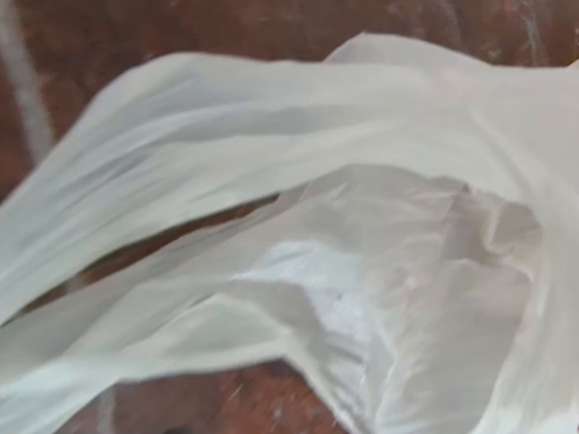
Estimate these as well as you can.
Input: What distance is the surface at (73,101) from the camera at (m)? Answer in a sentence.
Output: In this image, the depth of the surface at (73,101) is roughly 0.136 m.
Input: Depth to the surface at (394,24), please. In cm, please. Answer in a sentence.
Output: The surface at (394,24) appears at a camera distance of 15.3 cm.
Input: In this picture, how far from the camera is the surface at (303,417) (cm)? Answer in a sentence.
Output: The depth of the surface at (303,417) is 17.6 cm.
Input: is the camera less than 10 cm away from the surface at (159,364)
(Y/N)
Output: N.
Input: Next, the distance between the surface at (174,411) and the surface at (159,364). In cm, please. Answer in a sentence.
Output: Taking depth into account, the surface at (174,411) and the surface at (159,364) are 3.2 cm apart.
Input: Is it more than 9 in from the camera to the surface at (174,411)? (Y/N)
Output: N.
